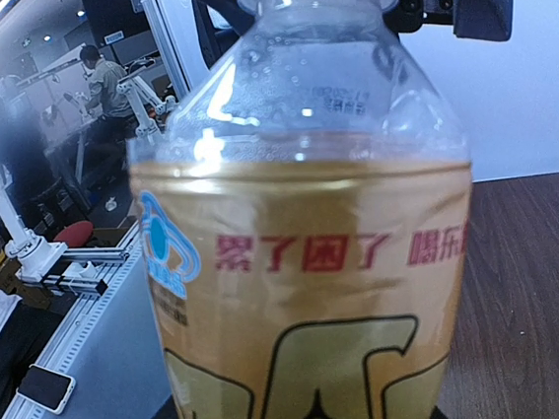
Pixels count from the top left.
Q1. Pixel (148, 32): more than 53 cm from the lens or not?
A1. yes

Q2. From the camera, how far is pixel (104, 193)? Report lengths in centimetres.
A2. 342.7 cm

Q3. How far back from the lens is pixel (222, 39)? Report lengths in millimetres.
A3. 409 mm

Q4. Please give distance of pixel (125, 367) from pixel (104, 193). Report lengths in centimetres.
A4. 343.0 cm

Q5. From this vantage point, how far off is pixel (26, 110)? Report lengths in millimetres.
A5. 2557 mm

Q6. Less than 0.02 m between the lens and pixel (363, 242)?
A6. no

